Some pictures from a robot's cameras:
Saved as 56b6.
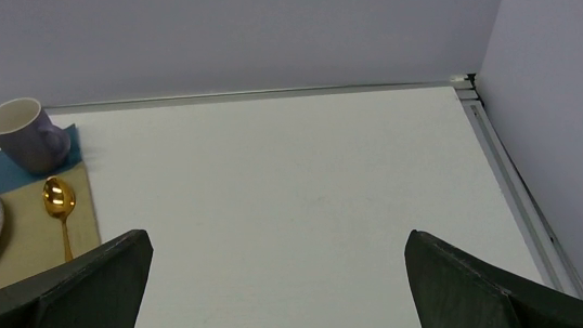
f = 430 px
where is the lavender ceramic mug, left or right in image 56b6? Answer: Left
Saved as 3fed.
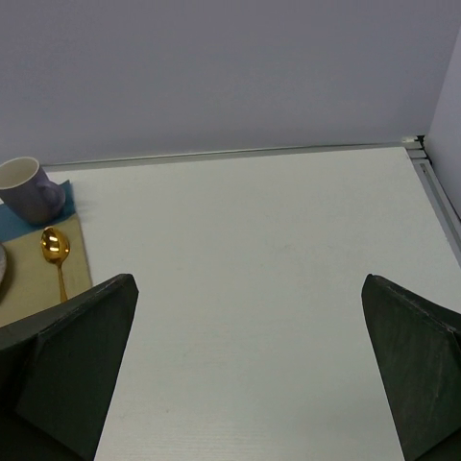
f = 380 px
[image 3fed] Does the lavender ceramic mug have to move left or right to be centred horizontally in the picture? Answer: Right
